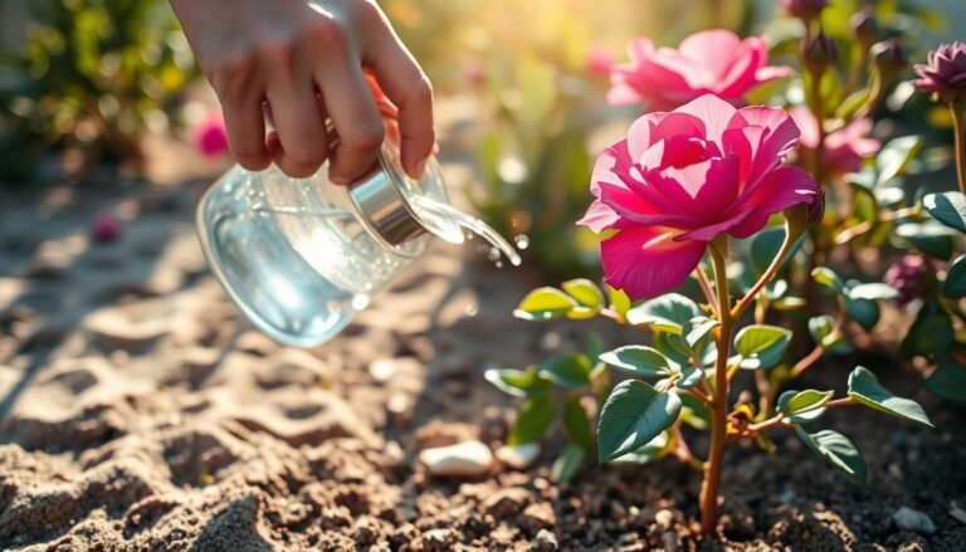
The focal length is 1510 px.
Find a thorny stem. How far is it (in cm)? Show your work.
Location: (718, 390)
Edge pixels: (708, 533), (723, 237)
Apparent size = √((723 − 708)² + (533 − 237)²) = 296 px
Real size ≈ 15.4 cm
Distance = focal length × real size ÷ apparent size = 1510 × 15.4 ÷ 296 = 78.6 cm
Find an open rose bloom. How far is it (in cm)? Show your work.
Location: (689, 187)
Edge pixels: (601, 245), (793, 122)
Apparent size = √((793 − 601)² + (245 − 122)²) = 228 px
Real size ≈ 10.3 cm
Distance = focal length × real size ÷ apparent size = 1510 × 10.3 ÷ 228 = 68.2 cm
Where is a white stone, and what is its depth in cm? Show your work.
Location: (458, 459)
Edge pixels: (419, 460), (492, 458)
Apparent size = √((492 − 419)² + (460 − 458)²) = 73 px
Real size ≈ 4.5 cm
Distance = focal length × real size ÷ apparent size = 1510 × 4.5 ÷ 73 = 93.1 cm
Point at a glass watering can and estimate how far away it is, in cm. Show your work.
Location: (325, 240)
Edge pixels: (209, 263), (483, 223)
Apparent size = √((483 − 209)² + (263 − 223)²) = 277 px
Real size ≈ 15.9 cm
Distance = focal length × real size ÷ apparent size = 1510 × 15.9 ÷ 277 = 86.7 cm
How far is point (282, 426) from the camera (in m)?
0.967
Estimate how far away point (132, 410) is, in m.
0.975
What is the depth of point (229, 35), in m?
0.707
